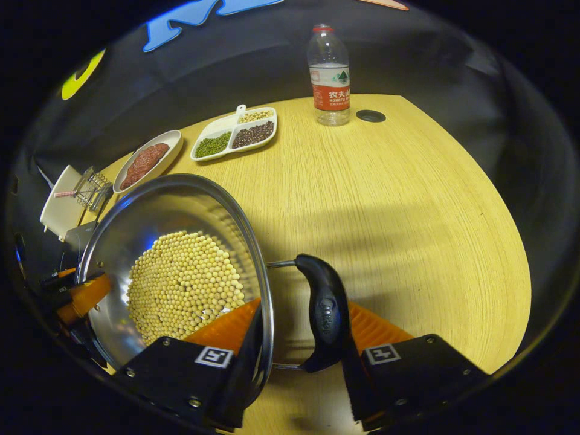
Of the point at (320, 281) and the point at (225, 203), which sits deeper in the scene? the point at (225, 203)
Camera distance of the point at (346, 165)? around 0.226 metres
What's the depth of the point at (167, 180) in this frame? around 0.173 metres
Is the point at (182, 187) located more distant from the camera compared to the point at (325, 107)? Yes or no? no
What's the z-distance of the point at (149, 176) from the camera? around 0.279 metres
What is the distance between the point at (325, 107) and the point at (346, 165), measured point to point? around 0.126 metres
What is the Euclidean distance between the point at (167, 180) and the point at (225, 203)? around 0.092 metres
